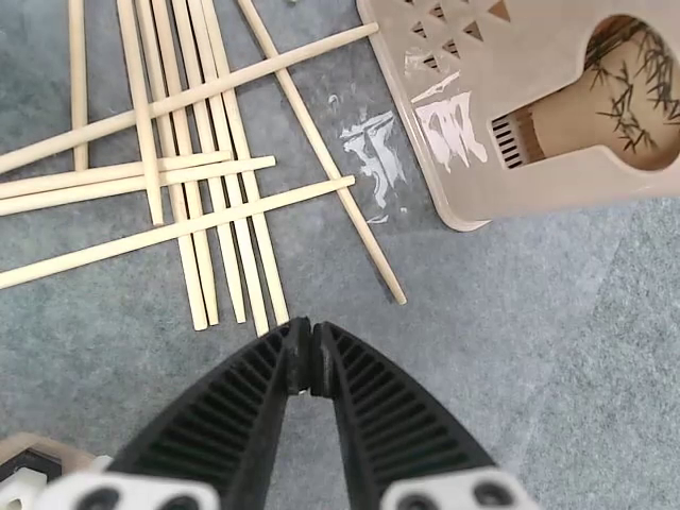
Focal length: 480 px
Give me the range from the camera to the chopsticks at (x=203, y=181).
~210 millimetres
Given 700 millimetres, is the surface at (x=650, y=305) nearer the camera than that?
Yes
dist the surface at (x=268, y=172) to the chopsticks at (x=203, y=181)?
~30 millimetres
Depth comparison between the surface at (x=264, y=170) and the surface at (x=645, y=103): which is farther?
The surface at (x=264, y=170)
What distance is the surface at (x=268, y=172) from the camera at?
~225 millimetres
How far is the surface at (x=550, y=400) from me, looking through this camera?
~286 millimetres
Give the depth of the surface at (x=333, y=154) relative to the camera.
~238 millimetres
